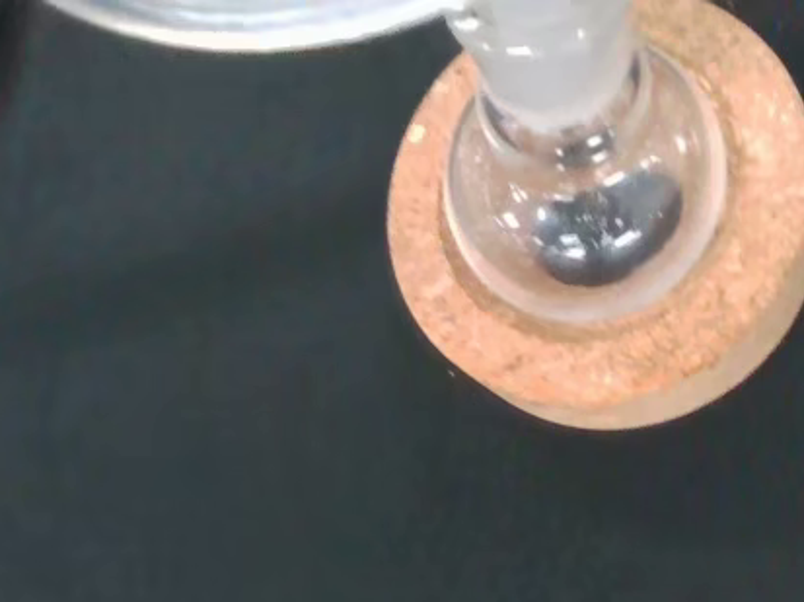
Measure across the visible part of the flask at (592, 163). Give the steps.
True size ≈ 4.9 cm
Edges: (448, 163), (725, 163)
Size in the image = 725 − 448 = 277 px
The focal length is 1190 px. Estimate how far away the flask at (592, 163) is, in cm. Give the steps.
Depth = focal length × true size / size in the image = 1190 × 4.9 / 277 = 21.1 cm
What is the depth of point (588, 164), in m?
0.199
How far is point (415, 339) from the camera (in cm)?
26.0
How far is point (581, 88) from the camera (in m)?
0.175
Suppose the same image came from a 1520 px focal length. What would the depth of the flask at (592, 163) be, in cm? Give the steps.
Depth = focal length × true size / size in the image = 1520 × 4.9 / 277 = 26.9 cm
